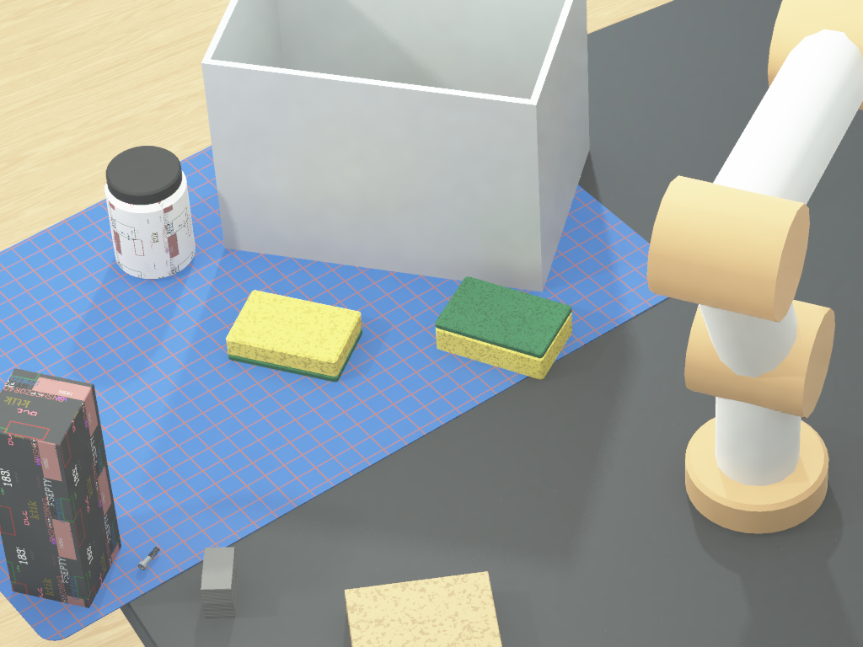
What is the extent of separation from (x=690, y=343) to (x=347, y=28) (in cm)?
58.6

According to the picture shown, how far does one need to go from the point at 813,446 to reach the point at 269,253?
56.0cm

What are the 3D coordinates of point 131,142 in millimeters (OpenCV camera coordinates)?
(-385, -232, 4185)

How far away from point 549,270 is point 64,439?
0.574m

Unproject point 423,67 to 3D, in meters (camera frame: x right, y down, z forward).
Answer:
(-0.007, -0.239, 3.055)

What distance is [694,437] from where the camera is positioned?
2757 millimetres

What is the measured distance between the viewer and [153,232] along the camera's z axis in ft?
9.624

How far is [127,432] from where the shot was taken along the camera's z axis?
2841 mm

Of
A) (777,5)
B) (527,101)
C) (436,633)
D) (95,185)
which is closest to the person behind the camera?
(436,633)

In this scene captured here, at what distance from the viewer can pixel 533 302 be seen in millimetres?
2887

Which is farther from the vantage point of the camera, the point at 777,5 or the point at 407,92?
the point at 777,5

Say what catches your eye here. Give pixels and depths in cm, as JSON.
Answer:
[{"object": "box", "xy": [55, 489], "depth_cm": 260.1}, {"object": "sponge", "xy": [294, 335], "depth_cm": 288.0}]

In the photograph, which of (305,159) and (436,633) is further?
(305,159)

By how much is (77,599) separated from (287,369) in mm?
313

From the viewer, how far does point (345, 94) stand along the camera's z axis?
2838 millimetres

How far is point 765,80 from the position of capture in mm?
3143

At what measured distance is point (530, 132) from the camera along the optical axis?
9.235 feet

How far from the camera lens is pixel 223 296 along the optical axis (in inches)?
116.54
